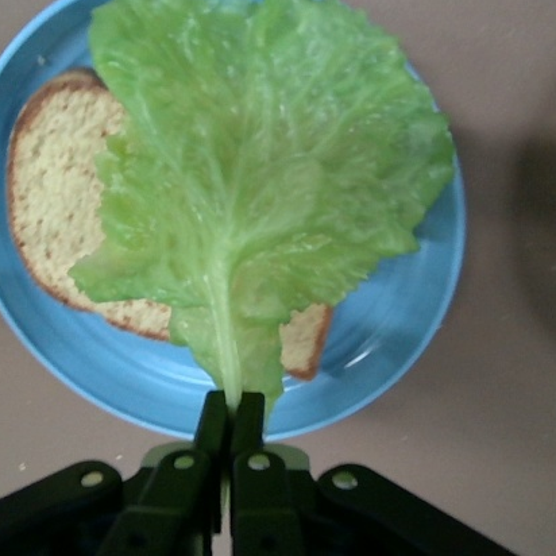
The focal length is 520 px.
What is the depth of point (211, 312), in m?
0.147
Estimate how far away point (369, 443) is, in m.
0.263
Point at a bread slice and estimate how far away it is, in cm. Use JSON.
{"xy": [58, 199], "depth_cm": 20.7}
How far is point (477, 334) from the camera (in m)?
0.234
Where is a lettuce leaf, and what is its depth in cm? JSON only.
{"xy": [262, 166], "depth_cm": 14.0}
